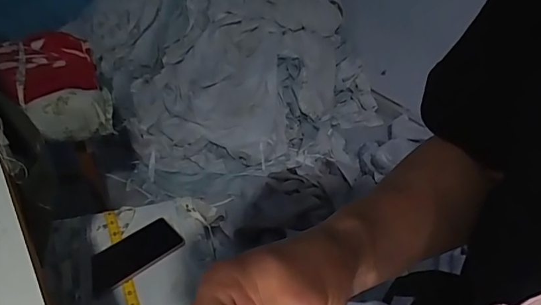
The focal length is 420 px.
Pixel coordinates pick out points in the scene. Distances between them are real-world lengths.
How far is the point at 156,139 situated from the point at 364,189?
78.5 cm

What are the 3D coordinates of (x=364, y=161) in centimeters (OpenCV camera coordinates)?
(35.9, 3.4, 162.1)

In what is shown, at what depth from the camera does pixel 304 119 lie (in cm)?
172.9

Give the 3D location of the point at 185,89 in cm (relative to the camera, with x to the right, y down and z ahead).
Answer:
(-34.7, -25.8, 171.9)

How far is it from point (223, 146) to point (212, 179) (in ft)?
0.501

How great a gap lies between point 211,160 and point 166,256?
0.920 meters

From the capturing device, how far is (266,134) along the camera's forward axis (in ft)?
5.310

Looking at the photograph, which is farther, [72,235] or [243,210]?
[243,210]

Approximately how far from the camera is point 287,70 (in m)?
1.716

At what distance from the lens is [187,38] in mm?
1775

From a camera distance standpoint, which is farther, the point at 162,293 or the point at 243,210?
the point at 243,210

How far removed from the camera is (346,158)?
1.699 metres

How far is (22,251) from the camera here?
1.054 feet

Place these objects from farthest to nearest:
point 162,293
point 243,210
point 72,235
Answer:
point 243,210
point 72,235
point 162,293

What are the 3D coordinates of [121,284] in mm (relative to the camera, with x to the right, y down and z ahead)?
(-235, 209, 662)

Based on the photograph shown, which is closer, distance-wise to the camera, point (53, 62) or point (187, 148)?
point (53, 62)

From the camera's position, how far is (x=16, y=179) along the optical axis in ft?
1.335

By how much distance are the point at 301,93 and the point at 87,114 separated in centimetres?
93.9

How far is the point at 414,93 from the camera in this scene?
1966 mm

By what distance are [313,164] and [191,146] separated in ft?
1.556

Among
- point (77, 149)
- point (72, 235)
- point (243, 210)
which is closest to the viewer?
point (72, 235)

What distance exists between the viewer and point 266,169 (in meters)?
1.598

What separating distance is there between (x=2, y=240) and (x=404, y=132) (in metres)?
1.563
